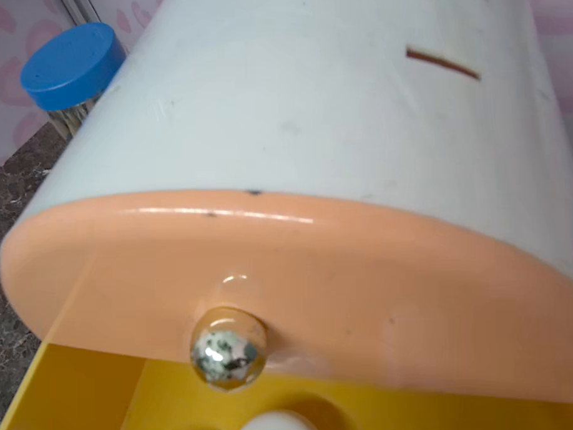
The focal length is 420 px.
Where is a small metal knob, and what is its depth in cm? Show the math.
Pixel: (228, 351)
Edges: (218, 387), (239, 310)
Size in pixels = √((239 − 218)² + (387 − 310)²) = 80 px
Actual size ≈ 2.1 cm
Depth = focal length × actual size / size in pixels = 420 × 2.1 / 80 = 11.0 cm
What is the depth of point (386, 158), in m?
0.096
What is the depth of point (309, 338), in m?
0.125
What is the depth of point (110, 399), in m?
0.225
